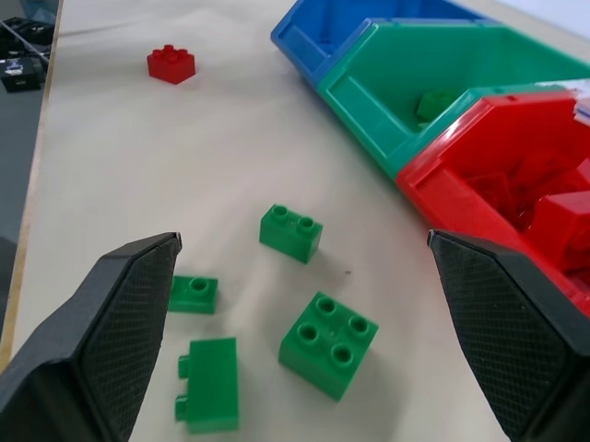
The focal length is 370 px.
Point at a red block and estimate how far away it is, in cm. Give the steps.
Pixel: (171, 64)
Endpoints: (147, 56), (196, 71)
Size in the image = √((196 − 147)² + (71 − 56)²) = 51 px
Actual size ≈ 4.6 cm
Depth = focal length × actual size / size in the image = 370 × 4.6 / 51 = 33.4 cm
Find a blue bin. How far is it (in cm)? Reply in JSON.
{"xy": [316, 32], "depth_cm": 37.9}
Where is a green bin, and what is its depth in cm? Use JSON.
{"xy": [496, 54], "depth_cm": 31.9}
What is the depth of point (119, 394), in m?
0.065
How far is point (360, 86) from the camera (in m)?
0.267
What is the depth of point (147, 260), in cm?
7.9
